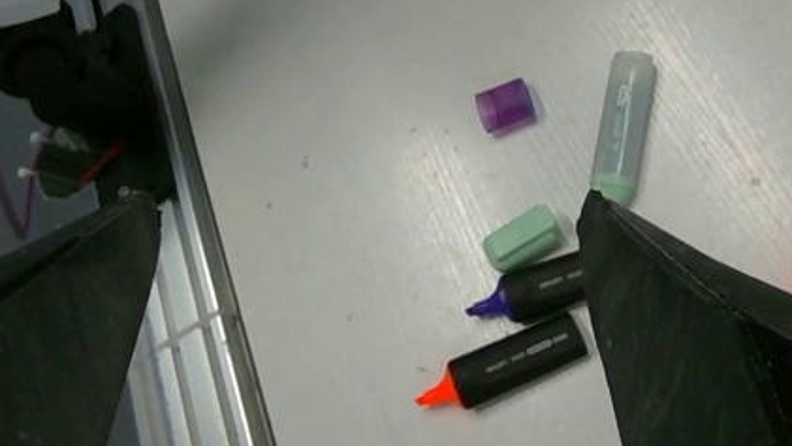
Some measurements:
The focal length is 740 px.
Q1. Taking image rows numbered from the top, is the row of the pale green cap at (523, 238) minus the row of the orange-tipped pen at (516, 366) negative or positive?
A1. Negative.

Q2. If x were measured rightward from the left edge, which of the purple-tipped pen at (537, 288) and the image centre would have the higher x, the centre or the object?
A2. The object.

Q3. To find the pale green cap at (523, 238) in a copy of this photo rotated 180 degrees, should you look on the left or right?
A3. Left.

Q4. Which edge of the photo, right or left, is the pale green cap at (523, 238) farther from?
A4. Left.

